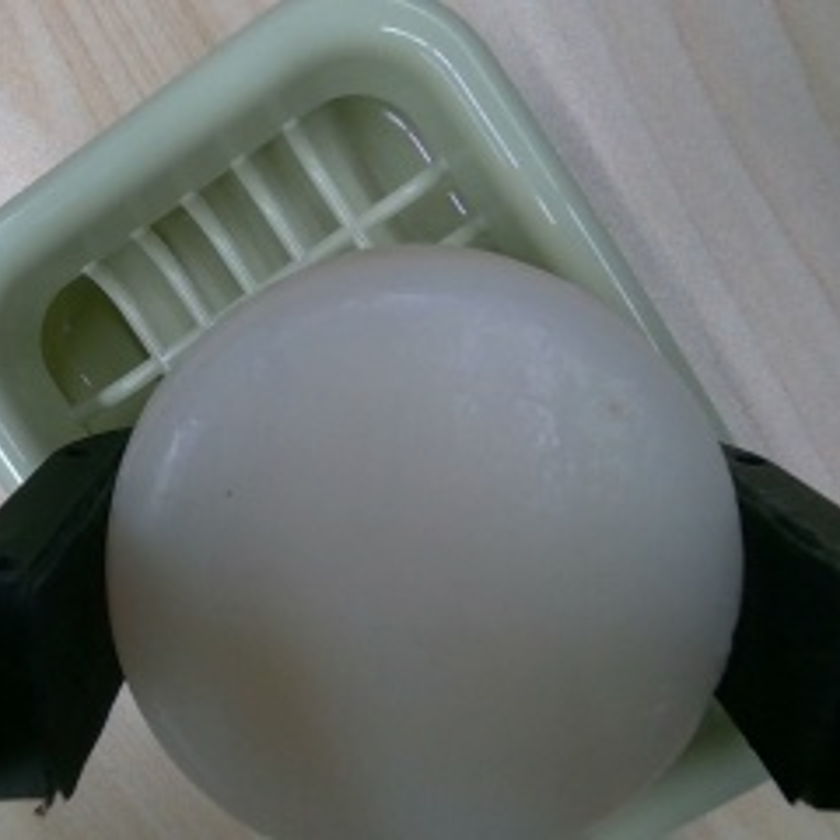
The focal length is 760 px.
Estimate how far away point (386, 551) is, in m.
0.07
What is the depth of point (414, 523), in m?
0.07
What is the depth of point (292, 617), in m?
0.07
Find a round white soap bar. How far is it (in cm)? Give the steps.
Position in the image: (425, 568)
Endpoints: (110, 544), (736, 544)
Span in the image = 736 - 110 = 626 px
Actual span ≈ 6.3 cm
Depth = focal length * actual span / span in the image = 760 * 6.3 / 626 = 7.6 cm
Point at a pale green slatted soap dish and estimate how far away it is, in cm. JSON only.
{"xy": [344, 138], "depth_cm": 11.5}
